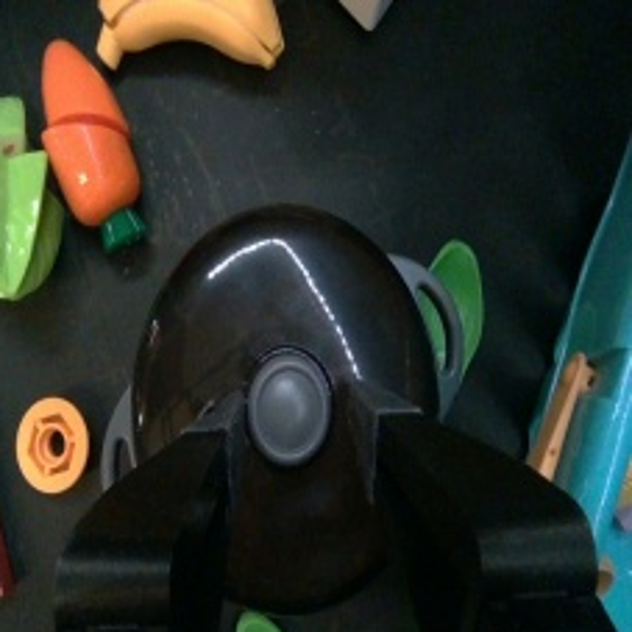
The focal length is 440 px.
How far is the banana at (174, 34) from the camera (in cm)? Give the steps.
Physical span ≈ 8.9 cm
Edges: (101, 34), (279, 34)
Apparent span = 279 - 101 = 178 px
Distance = focal length * physical span / apparent span = 440 * 8.9 / 178 = 22.0 cm
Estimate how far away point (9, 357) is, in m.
0.218
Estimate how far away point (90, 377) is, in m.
0.217
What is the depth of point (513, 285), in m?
0.217
